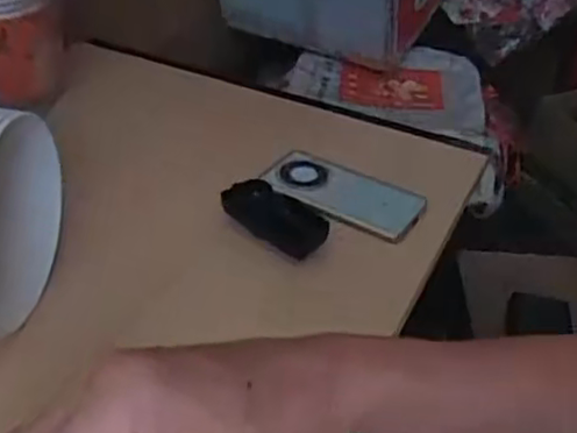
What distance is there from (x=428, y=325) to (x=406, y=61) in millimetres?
661

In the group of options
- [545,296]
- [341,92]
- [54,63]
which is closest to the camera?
[54,63]

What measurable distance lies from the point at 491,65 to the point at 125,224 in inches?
41.00

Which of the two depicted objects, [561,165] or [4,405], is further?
[561,165]

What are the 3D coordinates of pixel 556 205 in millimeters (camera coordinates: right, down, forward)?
(582, -24, 1561)

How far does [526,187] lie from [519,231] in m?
0.097

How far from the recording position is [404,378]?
0.293 meters

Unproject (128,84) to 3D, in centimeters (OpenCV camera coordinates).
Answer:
(-19.8, -16.5, 93.6)

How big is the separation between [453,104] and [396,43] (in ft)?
0.532

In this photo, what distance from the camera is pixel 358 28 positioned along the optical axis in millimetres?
1327

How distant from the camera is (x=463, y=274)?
38.73 inches

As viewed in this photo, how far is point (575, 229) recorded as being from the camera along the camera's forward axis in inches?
62.12

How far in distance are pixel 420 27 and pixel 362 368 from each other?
3.957 ft

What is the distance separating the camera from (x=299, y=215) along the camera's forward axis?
2.368 ft

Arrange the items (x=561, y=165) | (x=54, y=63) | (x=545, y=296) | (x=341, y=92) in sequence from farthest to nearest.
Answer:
(x=561, y=165)
(x=341, y=92)
(x=545, y=296)
(x=54, y=63)

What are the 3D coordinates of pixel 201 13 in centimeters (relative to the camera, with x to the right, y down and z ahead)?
(-15.9, -37.8, 138.1)

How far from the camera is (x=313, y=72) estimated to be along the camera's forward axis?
1340 millimetres

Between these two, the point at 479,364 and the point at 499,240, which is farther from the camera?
the point at 499,240

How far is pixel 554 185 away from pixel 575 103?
0.207m

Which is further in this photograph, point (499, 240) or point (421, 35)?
point (499, 240)

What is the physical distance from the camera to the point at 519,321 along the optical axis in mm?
927

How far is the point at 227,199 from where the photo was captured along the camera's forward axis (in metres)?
0.708

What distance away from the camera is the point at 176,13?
1389mm
